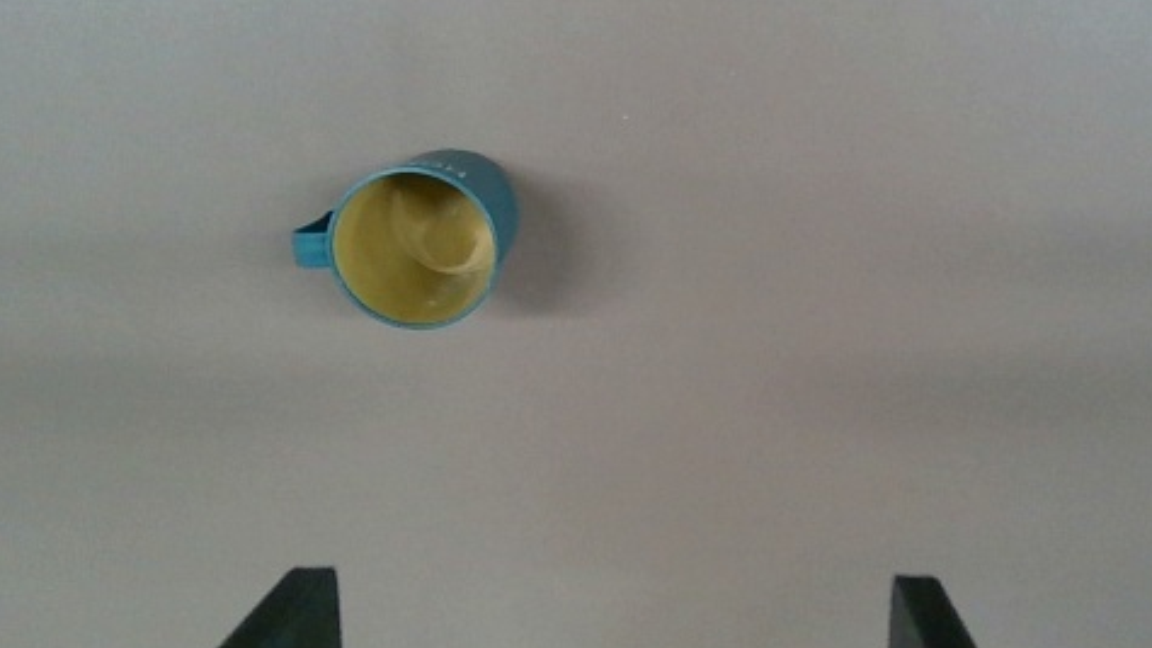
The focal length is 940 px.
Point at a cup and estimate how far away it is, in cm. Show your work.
Position in the image: (418, 236)
Opposite edges: (349, 298), (505, 174)
Apparent span = √((505 − 349)² + (298 − 174)²) = 199 px
Physical span ≈ 10.9 cm
Distance from the camera = focal length × physical span / apparent span = 940 × 10.9 / 199 = 51.5 cm
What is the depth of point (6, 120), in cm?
53.2
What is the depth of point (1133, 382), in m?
0.576
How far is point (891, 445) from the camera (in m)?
0.584
